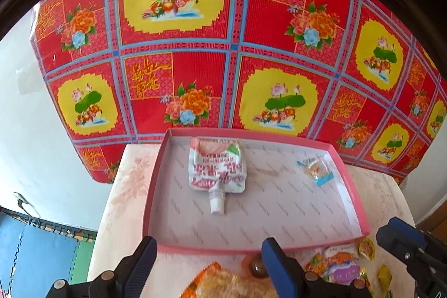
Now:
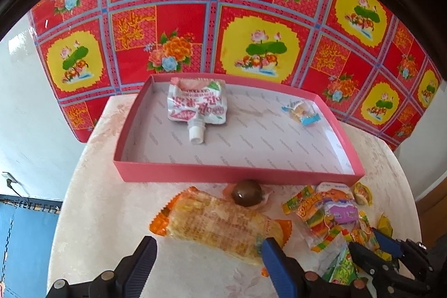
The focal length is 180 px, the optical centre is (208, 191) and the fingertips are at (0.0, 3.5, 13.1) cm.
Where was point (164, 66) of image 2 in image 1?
[182, 119]
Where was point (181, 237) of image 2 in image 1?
out of view
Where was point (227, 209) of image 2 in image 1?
[246, 286]
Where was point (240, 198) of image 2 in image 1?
[256, 271]
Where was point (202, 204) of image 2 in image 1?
[224, 281]
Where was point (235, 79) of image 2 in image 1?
[253, 134]
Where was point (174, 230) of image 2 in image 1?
out of view
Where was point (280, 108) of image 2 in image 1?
[295, 162]
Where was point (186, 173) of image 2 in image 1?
[210, 252]
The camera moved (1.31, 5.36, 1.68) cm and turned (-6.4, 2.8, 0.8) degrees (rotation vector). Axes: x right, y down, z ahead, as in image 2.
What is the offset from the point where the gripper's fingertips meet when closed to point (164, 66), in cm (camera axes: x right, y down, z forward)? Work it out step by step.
Match in image 1: (182, 119)
Lens distortion: too large to triangulate
Depth ≈ 21.2 cm
Right of the camera ≈ -6.4 cm
Down from the camera ≈ -18.4 cm
Offset = (right, down, depth) − fingertips = (-6.4, -18.4, 21.2) − (0.0, 3.5, 13.1) = (-6.4, -21.9, 8.1) cm
Would the fingertips close on that exact spot? no
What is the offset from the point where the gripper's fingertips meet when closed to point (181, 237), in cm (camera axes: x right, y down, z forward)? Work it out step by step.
Match in image 1: out of view, so can't triangulate
Depth ≈ 12.6 cm
Right of the camera = (x − centre x) × depth ÷ focal length = (181 − 208) × 12.6 ÷ 180 = -1.9 cm
Down from the camera = (y − centre y) × depth ÷ focal length = (237 − 191) × 12.6 ÷ 180 = 3.2 cm
Offset = (right, down, depth) − fingertips = (-1.9, 3.2, 12.6) − (0.0, 3.5, 13.1) = (-1.9, -0.3, -0.5) cm
Would the fingertips close on that exact spot? yes
